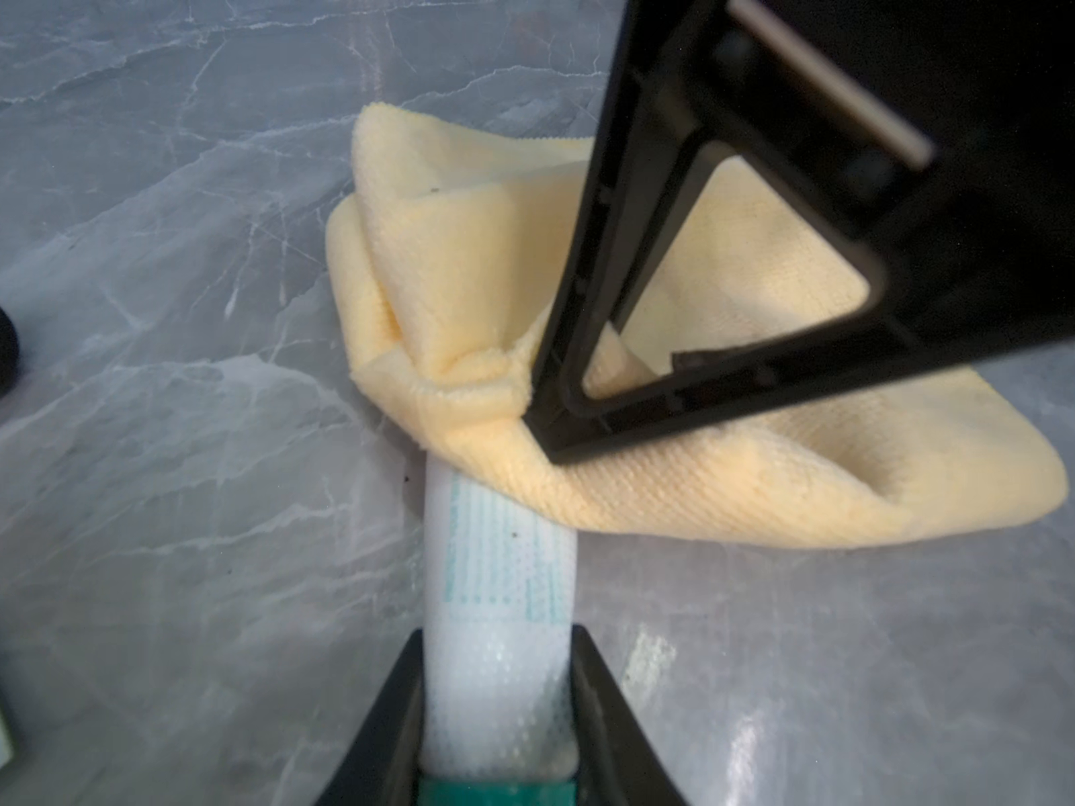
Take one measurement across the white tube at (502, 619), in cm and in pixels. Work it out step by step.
True size ≈ 2.9 cm
Edge pixels: (425, 618), (571, 620)
Size in the image = √((571 - 425)² + (620 - 618)²) = 146 px
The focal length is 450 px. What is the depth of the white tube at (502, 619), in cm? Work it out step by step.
Depth = focal length × true size / size in the image = 450 × 2.9 / 146 = 8.9 cm
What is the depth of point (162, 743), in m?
0.09
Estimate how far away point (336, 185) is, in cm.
17.6
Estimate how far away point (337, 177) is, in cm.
17.8
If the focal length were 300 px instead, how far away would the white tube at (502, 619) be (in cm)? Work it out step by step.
Depth = focal length × true size / size in the image = 300 × 2.9 / 146 = 6.0 cm
